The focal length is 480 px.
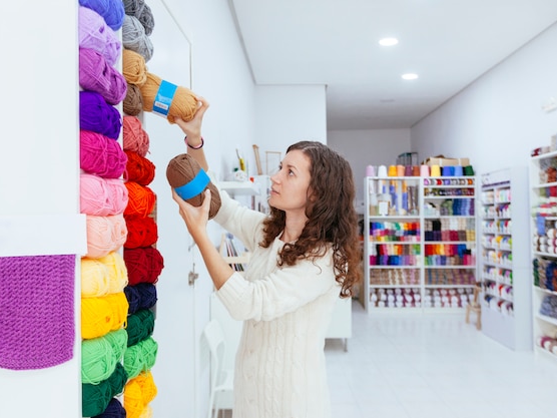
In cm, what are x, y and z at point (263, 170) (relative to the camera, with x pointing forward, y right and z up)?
(653, -20, 52)

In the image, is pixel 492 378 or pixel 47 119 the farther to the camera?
pixel 492 378

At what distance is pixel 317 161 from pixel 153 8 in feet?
2.11

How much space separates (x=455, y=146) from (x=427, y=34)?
296 cm

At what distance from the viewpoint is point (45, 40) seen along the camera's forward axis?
693mm

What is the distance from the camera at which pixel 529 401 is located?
3559mm

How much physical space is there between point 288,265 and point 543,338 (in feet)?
14.4

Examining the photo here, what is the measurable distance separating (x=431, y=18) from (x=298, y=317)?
13.0ft

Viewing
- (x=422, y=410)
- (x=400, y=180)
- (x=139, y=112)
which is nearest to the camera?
(x=139, y=112)

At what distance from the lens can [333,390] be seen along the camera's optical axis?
385 cm

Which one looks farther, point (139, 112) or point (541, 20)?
point (541, 20)

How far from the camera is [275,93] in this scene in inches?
265

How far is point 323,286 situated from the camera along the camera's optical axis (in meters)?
1.38

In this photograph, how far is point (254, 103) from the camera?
664cm

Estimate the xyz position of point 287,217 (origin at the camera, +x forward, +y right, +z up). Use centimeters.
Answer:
(150, 3, -3)

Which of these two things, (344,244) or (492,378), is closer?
(344,244)

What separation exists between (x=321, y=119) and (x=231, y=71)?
2.74 m

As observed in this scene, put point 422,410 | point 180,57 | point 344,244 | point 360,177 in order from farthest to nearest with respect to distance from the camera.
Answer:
point 360,177, point 422,410, point 180,57, point 344,244

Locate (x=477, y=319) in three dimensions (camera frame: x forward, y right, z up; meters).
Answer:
(6.18, 2.54, -1.41)

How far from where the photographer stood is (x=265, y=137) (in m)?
6.65

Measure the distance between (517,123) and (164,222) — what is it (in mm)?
5041

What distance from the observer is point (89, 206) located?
761 mm

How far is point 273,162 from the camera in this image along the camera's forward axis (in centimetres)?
662
